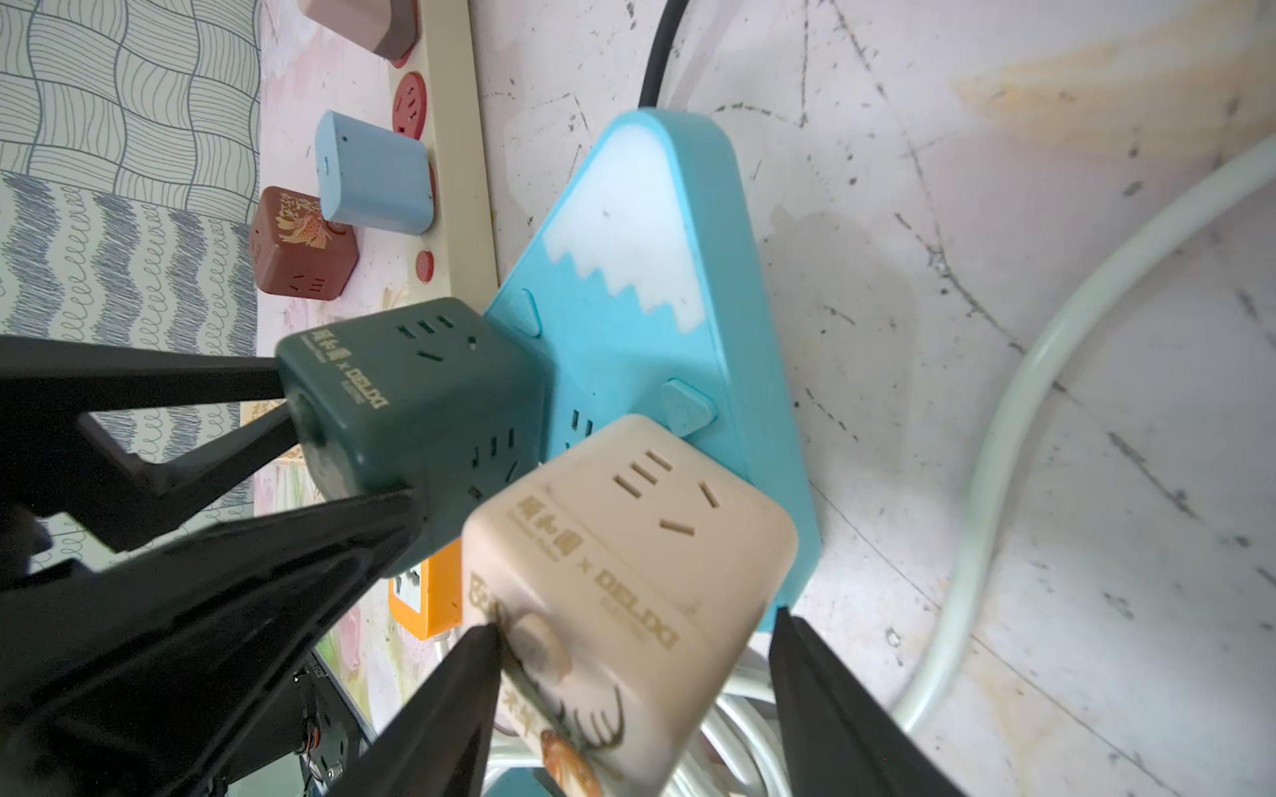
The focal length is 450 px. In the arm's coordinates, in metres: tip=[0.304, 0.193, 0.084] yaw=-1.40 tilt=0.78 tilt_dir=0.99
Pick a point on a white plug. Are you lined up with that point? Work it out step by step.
White plug: at (631, 554)
Where the gripper would land if lowered vertically: (634, 645)
Gap right in the image ~ 0.006 m
Gap up in the image ~ 0.020 m
Image right, in the arm's axes = (cos(yaw), sin(yaw)) = (cos(-1.40), sin(-1.40)) = (0.170, -0.985)
Image up, in the arm's axes = (-sin(yaw), cos(yaw)) = (0.985, 0.170)
Move = gap right * image right + gap up * image up = 0.006 * (0.170, -0.985) + 0.020 * (0.985, 0.170) = (0.021, -0.003) m
Target = tip + move = (0.304, 0.193) + (0.021, -0.003) = (0.325, 0.190) m
Length of the move = sqrt(0.021**2 + (-0.003)**2) = 0.021 m
Lined up (within 0.02 m)? 0.021 >= 0.02, so no
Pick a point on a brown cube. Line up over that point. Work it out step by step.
Brown cube: at (303, 247)
Where the gripper would land if lowered vertically: (634, 645)
Gap right in the image ~ -0.335 m
Gap up in the image ~ 0.157 m
Image right, in the arm's axes = (cos(yaw), sin(yaw)) = (cos(-1.40), sin(-1.40)) = (0.170, -0.985)
Image up, in the arm's axes = (-sin(yaw), cos(yaw)) = (0.985, 0.170)
Move = gap right * image right + gap up * image up = -0.335 * (0.170, -0.985) + 0.157 * (0.985, 0.170) = (0.098, 0.357) m
Target = tip + move = (0.304, 0.193) + (0.098, 0.357) = (0.402, 0.550) m
Length of the move = sqrt(0.098**2 + 0.357**2) = 0.370 m
Already lined up (within 0.02 m)? 0.370 >= 0.02, so no
